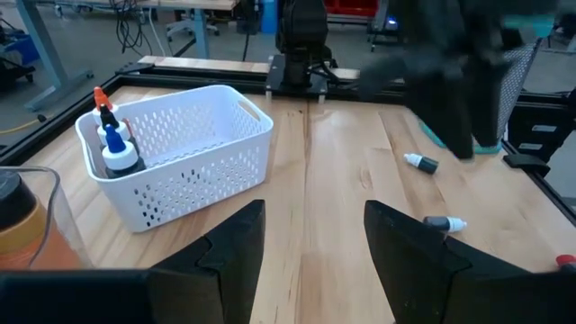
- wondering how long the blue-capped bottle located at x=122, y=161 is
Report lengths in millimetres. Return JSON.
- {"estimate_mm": 47}
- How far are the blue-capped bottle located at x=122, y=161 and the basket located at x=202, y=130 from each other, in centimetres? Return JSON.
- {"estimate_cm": 18.2}
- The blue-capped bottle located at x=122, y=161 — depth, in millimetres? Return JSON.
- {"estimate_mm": 263}
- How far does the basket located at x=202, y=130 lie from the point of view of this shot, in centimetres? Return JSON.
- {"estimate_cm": 43.7}
